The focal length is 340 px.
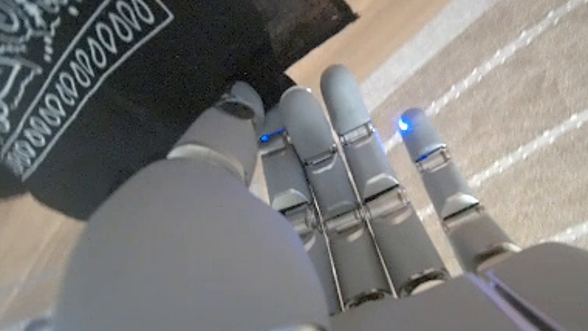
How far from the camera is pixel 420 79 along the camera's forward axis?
1.649ft

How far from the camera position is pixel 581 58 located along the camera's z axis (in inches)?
15.66

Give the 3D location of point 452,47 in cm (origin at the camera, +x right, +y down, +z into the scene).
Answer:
(21.3, -14.3, 47.7)

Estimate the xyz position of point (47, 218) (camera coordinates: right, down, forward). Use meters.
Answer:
(-0.258, 0.053, 0.365)

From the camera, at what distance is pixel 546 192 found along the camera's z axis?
0.416m

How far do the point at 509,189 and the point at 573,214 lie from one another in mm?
72

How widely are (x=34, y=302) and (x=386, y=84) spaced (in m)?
0.668

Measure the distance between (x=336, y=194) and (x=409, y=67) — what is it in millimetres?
431

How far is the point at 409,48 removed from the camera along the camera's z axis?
1.669 ft

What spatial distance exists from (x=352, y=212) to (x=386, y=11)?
32.9 cm

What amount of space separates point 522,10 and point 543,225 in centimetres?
24.2

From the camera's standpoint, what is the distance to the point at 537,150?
42.1 centimetres

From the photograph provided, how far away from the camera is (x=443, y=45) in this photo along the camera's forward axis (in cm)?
48.3

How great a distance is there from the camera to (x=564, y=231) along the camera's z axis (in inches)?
16.05

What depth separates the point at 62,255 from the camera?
47.3cm

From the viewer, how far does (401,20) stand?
17.30 inches

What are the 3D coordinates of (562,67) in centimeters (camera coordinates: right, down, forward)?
(31.2, -10.3, 40.8)

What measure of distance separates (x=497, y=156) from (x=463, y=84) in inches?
3.92
